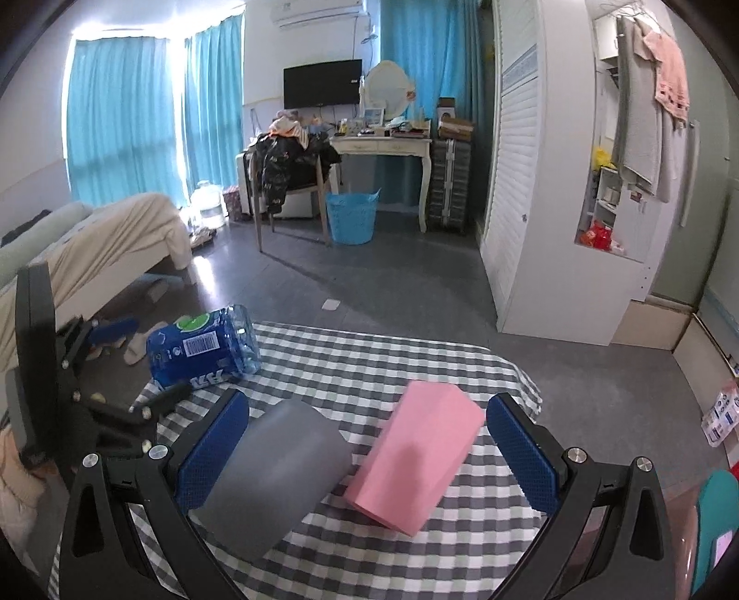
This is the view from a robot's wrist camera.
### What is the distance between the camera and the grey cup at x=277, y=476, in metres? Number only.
0.131

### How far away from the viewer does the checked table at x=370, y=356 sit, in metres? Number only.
0.295

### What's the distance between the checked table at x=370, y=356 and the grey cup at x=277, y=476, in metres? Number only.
0.177

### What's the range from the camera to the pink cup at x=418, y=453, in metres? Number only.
0.151

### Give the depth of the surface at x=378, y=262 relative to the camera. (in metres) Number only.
1.655

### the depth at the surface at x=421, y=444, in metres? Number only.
0.154

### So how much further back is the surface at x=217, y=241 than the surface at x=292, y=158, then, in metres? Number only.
0.700

